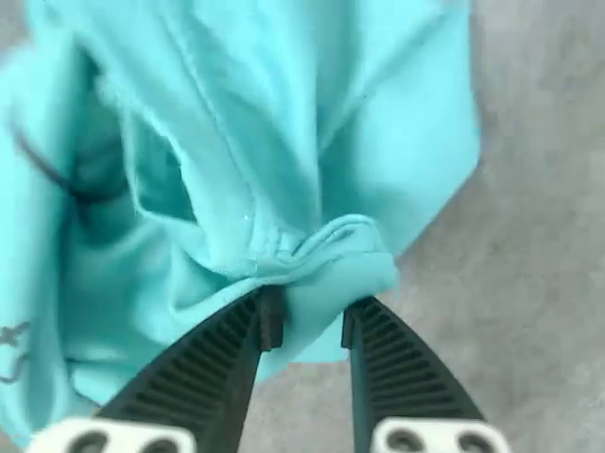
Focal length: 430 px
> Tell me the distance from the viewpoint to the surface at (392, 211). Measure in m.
0.154 meters.
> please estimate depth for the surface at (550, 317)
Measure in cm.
The surface at (550, 317) sits about 18.7 centimeters away.
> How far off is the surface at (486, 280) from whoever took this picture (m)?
It's roughly 0.181 meters from the lens.
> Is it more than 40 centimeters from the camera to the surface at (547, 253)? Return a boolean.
False
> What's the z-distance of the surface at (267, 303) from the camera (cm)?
Roughly 11.8 centimeters.
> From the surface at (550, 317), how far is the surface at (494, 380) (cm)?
I get 3.8 centimeters.
